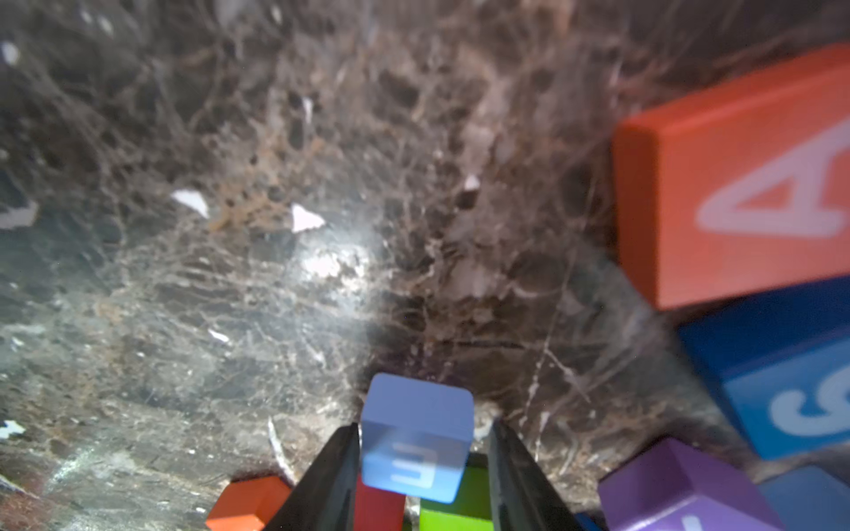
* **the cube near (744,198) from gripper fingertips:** 4 inches
